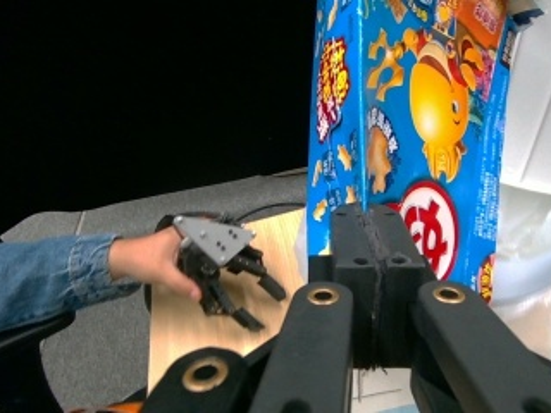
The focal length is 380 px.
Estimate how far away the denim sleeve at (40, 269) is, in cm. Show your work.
True span ≈ 8.7 cm
Edge pixels: (33, 243), (53, 315)
Span in pixels = sqrt((53 - 33)^2 + (315 - 243)^2) = 75 px
Depth = focal length * true span / span in pixels = 380 * 8.7 / 75 = 44.1 cm
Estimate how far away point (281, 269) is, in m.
0.548
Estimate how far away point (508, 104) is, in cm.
29.0
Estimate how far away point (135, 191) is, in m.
1.542
